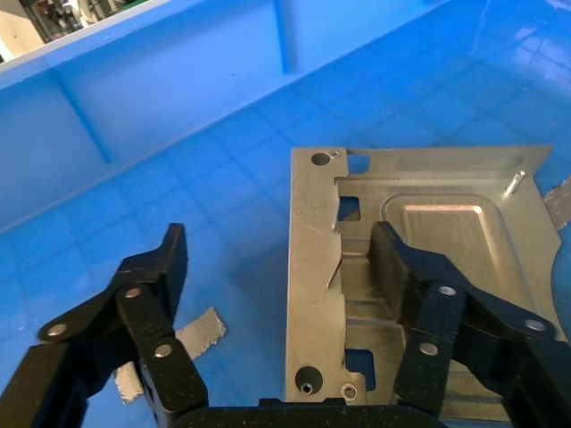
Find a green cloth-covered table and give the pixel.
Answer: There isn't a green cloth-covered table in this view.
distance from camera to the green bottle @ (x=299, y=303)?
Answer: I don't see the green bottle anywhere in the frame.
